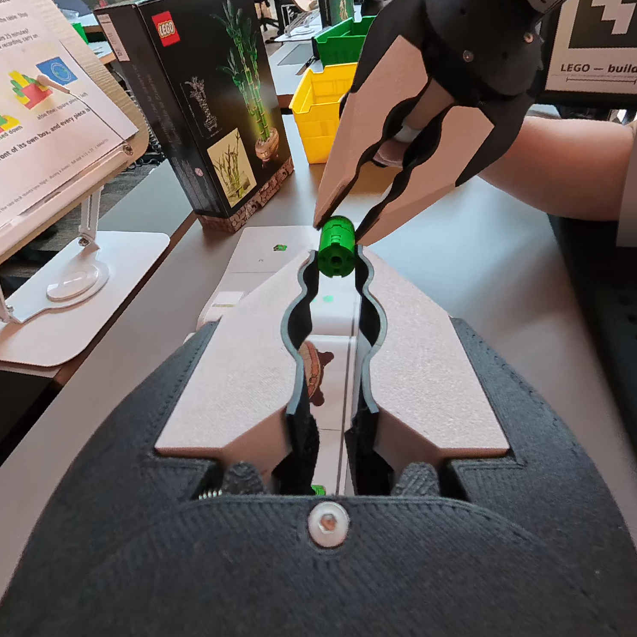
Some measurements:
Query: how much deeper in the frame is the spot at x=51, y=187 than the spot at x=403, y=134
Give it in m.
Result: approx. 0.135 metres
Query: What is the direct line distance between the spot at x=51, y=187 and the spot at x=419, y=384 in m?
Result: approx. 0.405 metres
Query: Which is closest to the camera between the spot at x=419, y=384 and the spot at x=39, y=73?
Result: the spot at x=419, y=384
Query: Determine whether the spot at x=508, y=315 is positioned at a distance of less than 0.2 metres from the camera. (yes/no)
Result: no
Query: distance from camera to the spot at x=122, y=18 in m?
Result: approx. 0.312 metres
